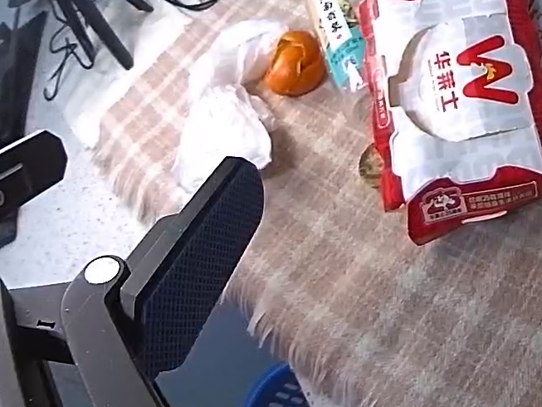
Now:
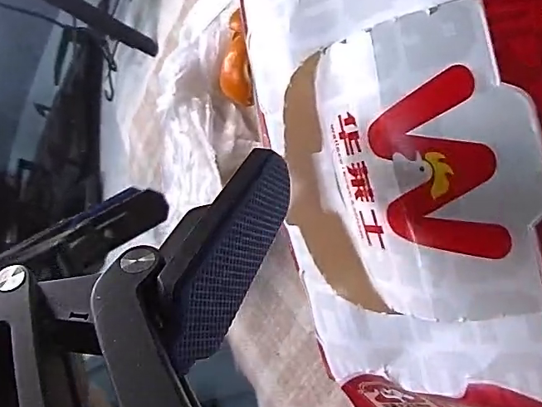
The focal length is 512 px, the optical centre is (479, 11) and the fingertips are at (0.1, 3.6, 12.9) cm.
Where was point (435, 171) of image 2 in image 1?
[489, 70]
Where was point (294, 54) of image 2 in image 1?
[416, 27]
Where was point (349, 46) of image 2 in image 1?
[448, 25]
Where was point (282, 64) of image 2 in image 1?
[405, 32]
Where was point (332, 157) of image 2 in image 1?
[421, 78]
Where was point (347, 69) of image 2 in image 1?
[445, 34]
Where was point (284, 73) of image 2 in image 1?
[406, 36]
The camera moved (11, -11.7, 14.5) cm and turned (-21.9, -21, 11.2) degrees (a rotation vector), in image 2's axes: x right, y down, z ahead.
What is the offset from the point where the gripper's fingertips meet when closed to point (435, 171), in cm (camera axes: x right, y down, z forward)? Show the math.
In image 1: (489, 70)
Lens distortion: small
Corrected for the turn = (489, 70) rotated by (21.9, 21, -11.2) degrees = (684, -158)
Disparity in y = -158 - 171 = -329 px
Pixels from centre = -158 - 11 = -169 px
Depth = (focal length × move down - pixels from centre × move ahead) / disparity = (512 × (-11.7) - (-169) × 14.5) / (-329) = (-5990.4 - (-2450.5)) / (-329) = -3539.9 / (-329) = 10.8 cm
Right of the camera = (x - centre x) × depth / focal length = (435 - 479) × 10.8 / 512 = -0.9 cm
Down from the camera = (y - centre y) × depth / focal length = (171 - 11) × 10.8 / 512 = 3.4 cm
Offset = (right, down, depth) - fingertips = (-0.9, 3.4, 10.8) - (0.1, 3.6, 12.9) = (-1.0, -0.2, -2.1) cm
Between the fingers? yes
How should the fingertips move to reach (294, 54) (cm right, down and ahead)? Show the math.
In image 1: (416, 27)
Lens distortion: small
Corrected for the turn = (416, 27) rotated by (21.9, 21, -11.2) degrees = (594, -186)
Disparity in x = 594 - 294 = 300 px
Pixels from centre = 594 - 479 = 115 px
Depth = (focal length × move right - pixels from centre × move ahead) / disparity = (512 × 11 - 115 × 14.5) / 300 = (5632 - 1667.5) / 300 = 3964.5 / 300 = 13.2 cm
Right of the camera ≈ -5.0 cm
Down from the camera ≈ 1.2 cm
Offset = (right, down, depth) - fingertips = (-5.0, 1.2, 13.2) - (0.1, 3.6, 12.9) = (-5.1, -2.4, 0.3) cm
Between the fingers? no
